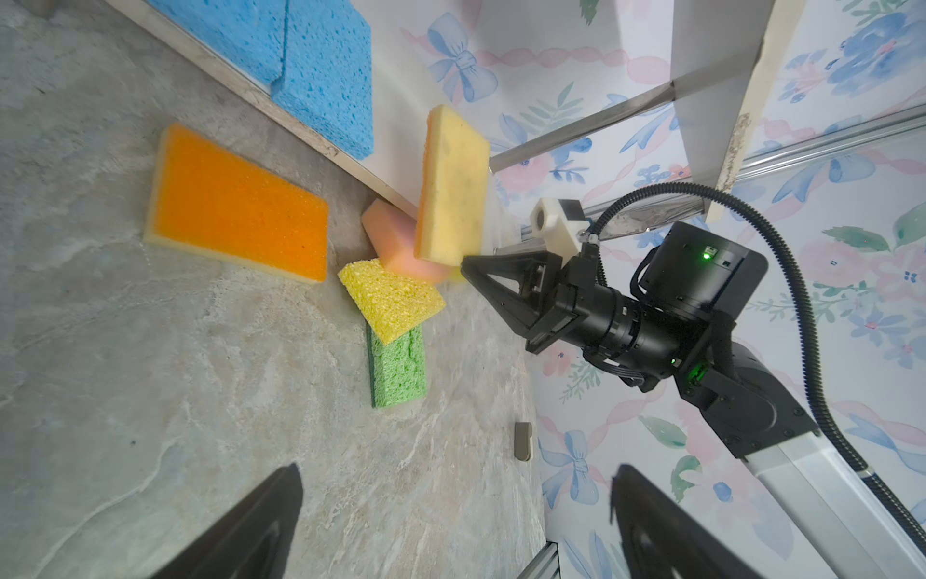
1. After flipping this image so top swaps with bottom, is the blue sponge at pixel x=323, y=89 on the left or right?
left
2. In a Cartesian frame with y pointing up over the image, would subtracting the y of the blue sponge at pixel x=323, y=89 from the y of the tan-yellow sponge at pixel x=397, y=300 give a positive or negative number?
negative
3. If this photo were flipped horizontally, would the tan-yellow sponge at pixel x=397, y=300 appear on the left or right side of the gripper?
right
